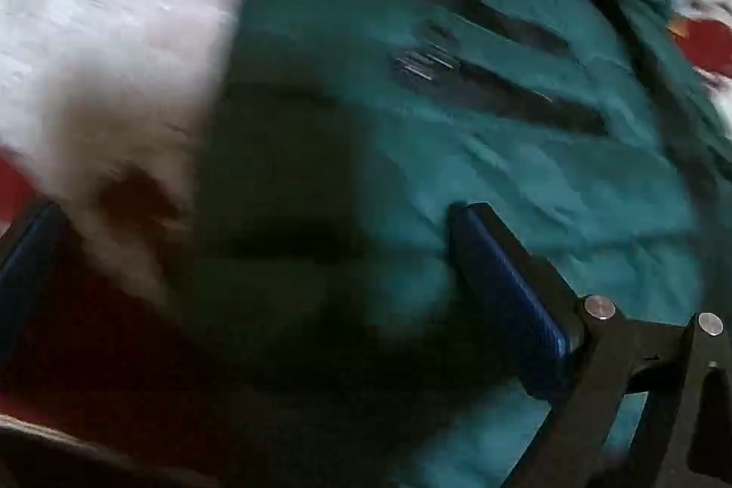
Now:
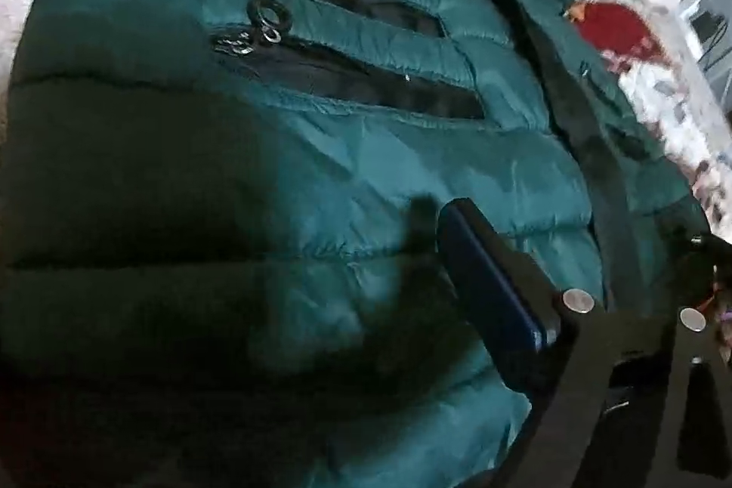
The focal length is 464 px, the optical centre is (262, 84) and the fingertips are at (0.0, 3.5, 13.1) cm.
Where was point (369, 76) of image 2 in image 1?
[518, 96]
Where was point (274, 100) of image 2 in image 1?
[447, 117]
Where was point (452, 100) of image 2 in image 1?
[584, 119]
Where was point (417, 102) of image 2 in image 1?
[556, 120]
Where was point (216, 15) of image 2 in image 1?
[397, 38]
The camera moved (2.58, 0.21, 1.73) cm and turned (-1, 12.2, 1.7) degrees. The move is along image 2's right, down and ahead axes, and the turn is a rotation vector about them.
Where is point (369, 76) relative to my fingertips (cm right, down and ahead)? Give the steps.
Match in image 1: (518, 96)
Lens distortion: too large to triangulate
Estimated depth ≈ 14.9 cm
Right of the camera = (x - centre x) · depth / focal length = (369 - 262) · 14.9 / 464 = 3.4 cm
Down from the camera = (y - centre y) · depth / focal length = (76 - 84) · 14.9 / 464 = -0.3 cm
From the fingertips = (right, down, depth) - fingertips = (3.4, -0.3, 14.9) - (0.0, 3.5, 13.1) = (3.4, -3.8, 1.8) cm
Is that point where the fingertips would close? no
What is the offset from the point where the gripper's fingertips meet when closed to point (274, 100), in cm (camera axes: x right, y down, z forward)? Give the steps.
Match in image 1: (447, 117)
Lens distortion: too large to triangulate
Estimated depth ≈ 12.4 cm
Right of the camera = (x - centre x) · depth / focal length = (274 - 262) · 12.4 / 464 = 0.3 cm
Down from the camera = (y - centre y) · depth / focal length = (100 - 84) · 12.4 / 464 = 0.4 cm
From the fingertips = (right, down, depth) - fingertips = (0.3, 0.4, 12.4) - (0.0, 3.5, 13.1) = (0.3, -3.1, -0.7) cm
Is that point where the fingertips would close? no
